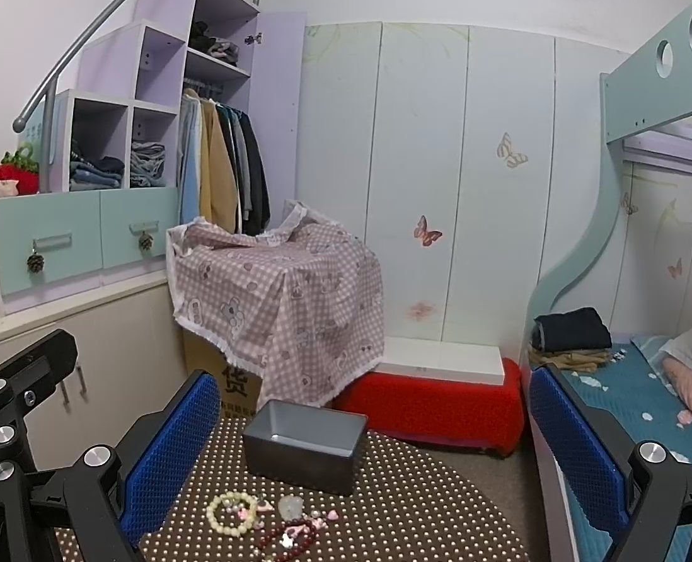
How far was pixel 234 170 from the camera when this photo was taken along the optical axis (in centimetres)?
153.4

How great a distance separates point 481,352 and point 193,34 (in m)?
1.86

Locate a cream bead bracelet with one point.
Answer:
(232, 510)

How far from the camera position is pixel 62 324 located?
2.676ft

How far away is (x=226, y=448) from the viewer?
511 millimetres

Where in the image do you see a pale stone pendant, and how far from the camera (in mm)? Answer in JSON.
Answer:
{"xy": [290, 506], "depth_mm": 401}

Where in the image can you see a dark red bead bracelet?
(286, 538)

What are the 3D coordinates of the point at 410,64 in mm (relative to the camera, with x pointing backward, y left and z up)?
(-1549, -281, 975)

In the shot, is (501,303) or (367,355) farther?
(501,303)

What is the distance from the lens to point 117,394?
1005 mm

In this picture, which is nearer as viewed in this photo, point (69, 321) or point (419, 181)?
point (69, 321)

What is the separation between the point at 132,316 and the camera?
1069 millimetres

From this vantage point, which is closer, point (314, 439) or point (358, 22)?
point (314, 439)

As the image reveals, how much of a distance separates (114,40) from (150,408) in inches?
51.27

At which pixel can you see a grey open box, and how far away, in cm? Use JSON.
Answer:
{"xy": [305, 445], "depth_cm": 43.2}

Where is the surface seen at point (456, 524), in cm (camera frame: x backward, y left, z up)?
(-37.5, -12.3, -28.4)

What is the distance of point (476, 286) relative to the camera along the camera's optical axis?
66.01 inches

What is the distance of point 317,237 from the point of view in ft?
5.27

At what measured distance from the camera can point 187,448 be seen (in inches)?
3.59

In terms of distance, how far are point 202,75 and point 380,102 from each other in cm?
83.9

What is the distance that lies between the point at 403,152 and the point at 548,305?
3.081 feet
